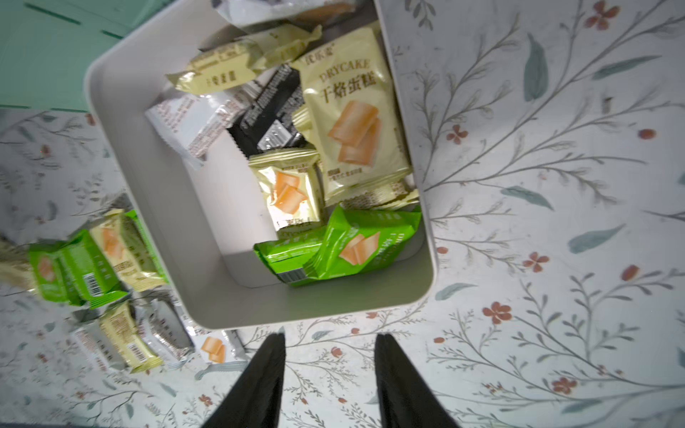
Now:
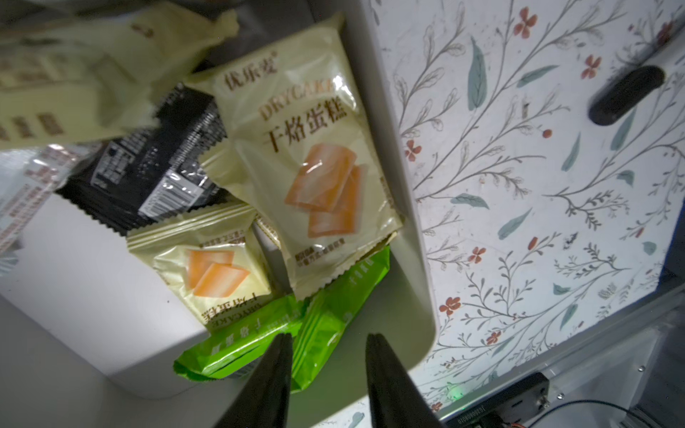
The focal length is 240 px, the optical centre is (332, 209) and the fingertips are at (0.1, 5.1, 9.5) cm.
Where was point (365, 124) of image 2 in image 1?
[390, 92]
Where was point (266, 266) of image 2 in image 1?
[320, 200]
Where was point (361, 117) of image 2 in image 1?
[387, 87]
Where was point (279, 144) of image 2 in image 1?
[329, 98]
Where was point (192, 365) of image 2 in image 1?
[262, 250]
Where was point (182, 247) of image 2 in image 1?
[273, 168]
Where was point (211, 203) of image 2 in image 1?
[295, 146]
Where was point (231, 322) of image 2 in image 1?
[291, 236]
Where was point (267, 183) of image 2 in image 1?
[319, 123]
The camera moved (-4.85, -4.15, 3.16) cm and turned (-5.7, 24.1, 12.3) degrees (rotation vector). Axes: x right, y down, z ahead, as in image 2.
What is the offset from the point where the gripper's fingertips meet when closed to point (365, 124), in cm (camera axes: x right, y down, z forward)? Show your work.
Same point in image 1: (390, 92)
Lens distortion: small
With the camera's turn undone = (390, 92) rotated by (5.7, -24.1, -12.3) degrees = (258, 60)
Disparity in x = 258 - 365 = -107 px
Pixels from centre = 258 - 332 = -74 px
Depth = (focal length × move right - pixels from centre × move ahead) / disparity = (240 × (-4.85) - (-74) × 3.16) / (-107) = (-1164 - (-233.84)) / (-107) = -930.16 / (-107) = 8.7 cm
Right of the camera ≈ 1.2 cm
Down from the camera ≈ -2.9 cm
Offset = (right, down, depth) - fingertips = (1.2, -2.9, 8.7) - (0.1, 5.1, 9.5) = (1.1, -8.0, -0.8) cm
Between the fingers? no
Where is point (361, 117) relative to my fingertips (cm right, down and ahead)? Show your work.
Same point in image 1: (387, 87)
Lens distortion: small
With the camera's turn undone = (387, 87) rotated by (5.7, -24.1, -12.3) degrees = (253, 54)
Disparity in x = 253 - 361 = -108 px
Pixels from centre = 253 - 332 = -79 px
Depth = (focal length × move right - pixels from centre × move ahead) / disparity = (240 × (-4.85) - (-79) × 3.16) / (-108) = (-1164 - (-249.64)) / (-108) = -914.36 / (-108) = 8.5 cm
Right of the camera ≈ 1.1 cm
Down from the camera ≈ -3.0 cm
Offset = (right, down, depth) - fingertips = (1.1, -3.0, 8.5) - (0.1, 5.1, 9.5) = (1.0, -8.1, -1.0) cm
Between the fingers? no
